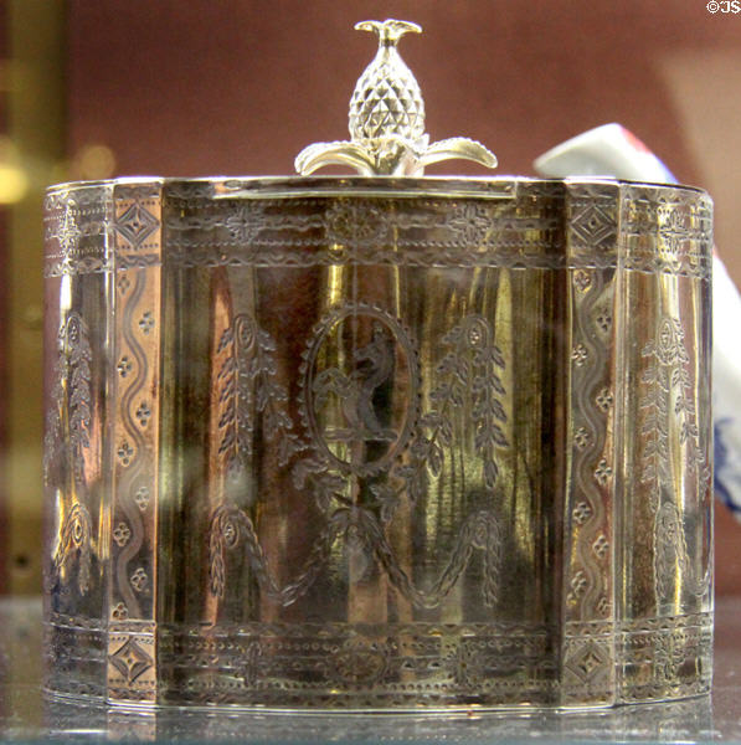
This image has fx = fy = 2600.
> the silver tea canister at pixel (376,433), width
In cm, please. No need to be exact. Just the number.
13
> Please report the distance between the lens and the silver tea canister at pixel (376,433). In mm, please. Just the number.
508
